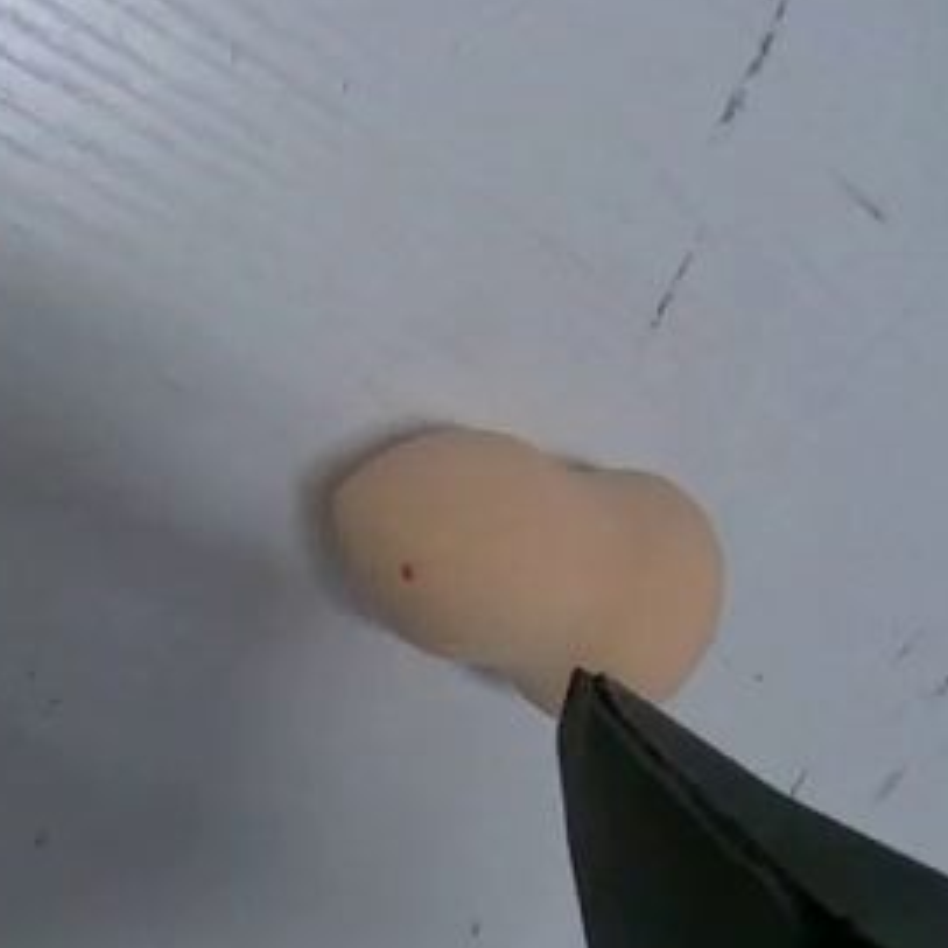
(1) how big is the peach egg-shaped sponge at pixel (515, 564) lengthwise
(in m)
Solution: Around 0.056 m.
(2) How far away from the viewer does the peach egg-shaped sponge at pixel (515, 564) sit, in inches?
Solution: Around 7.3 in.
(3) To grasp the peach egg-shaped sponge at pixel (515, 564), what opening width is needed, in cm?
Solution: Around 3.1 cm.
